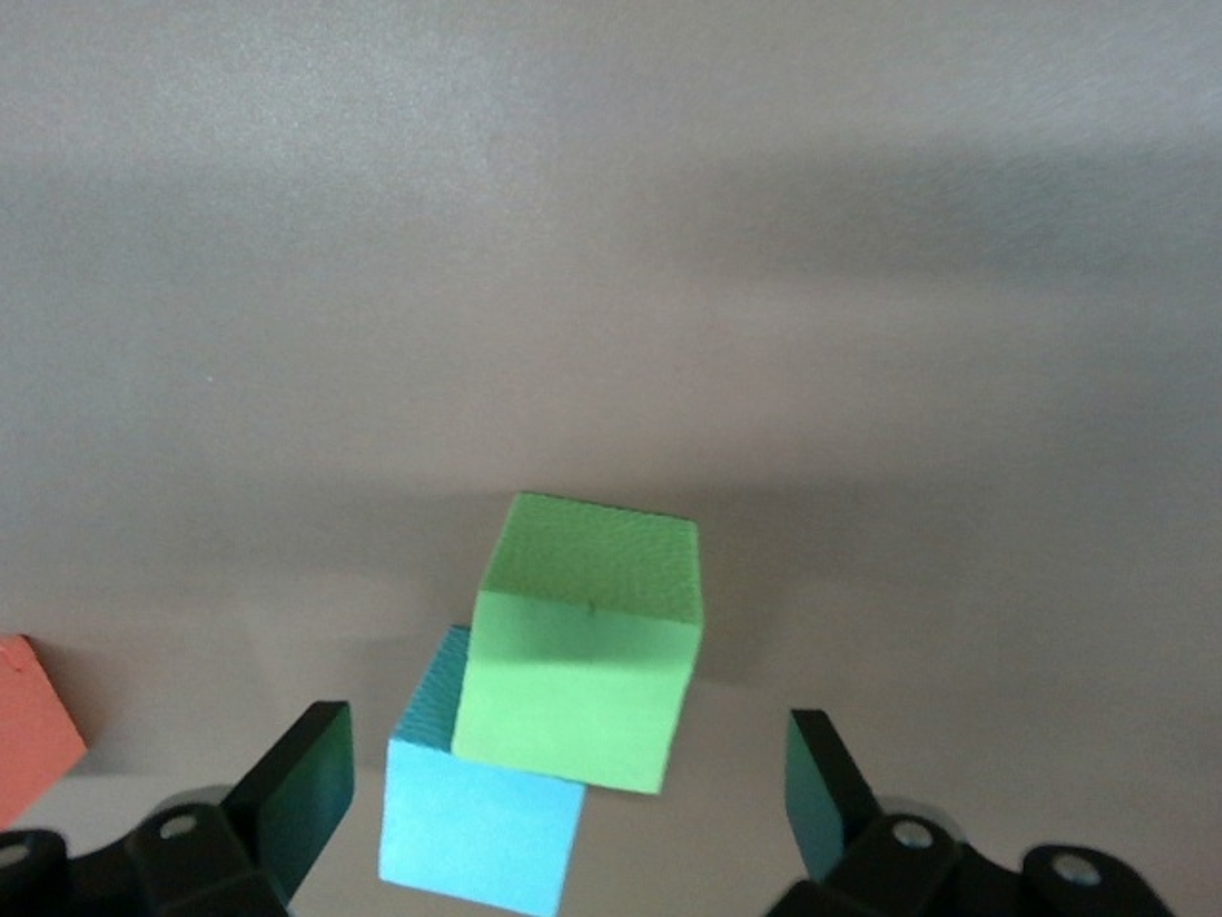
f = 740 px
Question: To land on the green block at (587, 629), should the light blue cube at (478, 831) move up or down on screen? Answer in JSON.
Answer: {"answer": "up"}

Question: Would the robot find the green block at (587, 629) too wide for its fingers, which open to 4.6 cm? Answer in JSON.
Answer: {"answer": true}

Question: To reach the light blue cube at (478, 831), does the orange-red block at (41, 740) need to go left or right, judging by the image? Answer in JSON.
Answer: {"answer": "right"}

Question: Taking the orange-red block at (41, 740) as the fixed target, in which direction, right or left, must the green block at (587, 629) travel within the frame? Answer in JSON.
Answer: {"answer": "left"}

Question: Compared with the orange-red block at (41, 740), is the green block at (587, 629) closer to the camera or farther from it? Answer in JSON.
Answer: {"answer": "closer"}

